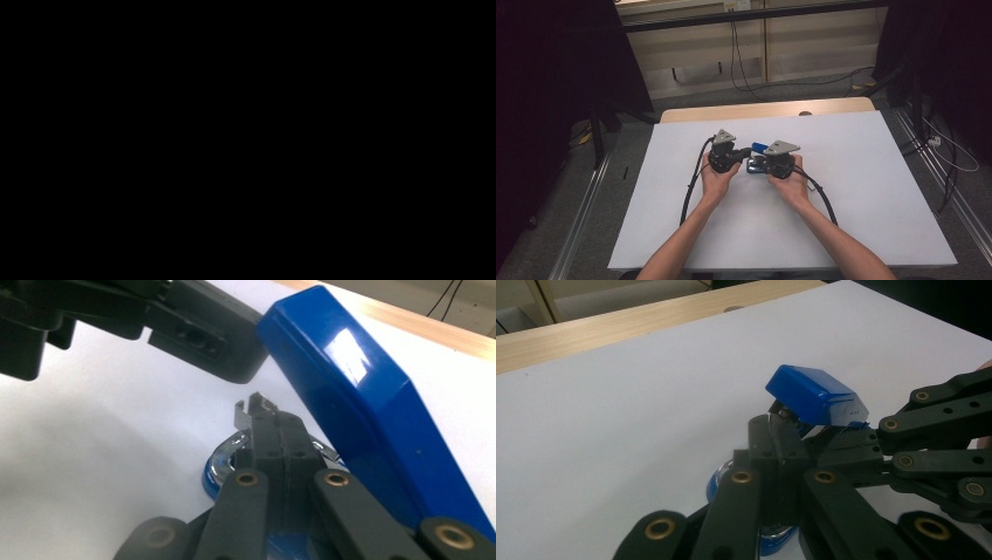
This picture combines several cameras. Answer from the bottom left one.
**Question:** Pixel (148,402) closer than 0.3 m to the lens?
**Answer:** yes

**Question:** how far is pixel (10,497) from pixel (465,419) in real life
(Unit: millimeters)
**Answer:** 261

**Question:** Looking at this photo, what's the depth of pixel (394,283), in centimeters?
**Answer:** 115.3

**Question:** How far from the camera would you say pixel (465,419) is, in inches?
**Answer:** 7.0

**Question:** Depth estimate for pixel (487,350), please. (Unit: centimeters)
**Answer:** 27.6

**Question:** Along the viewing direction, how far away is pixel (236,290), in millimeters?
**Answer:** 308

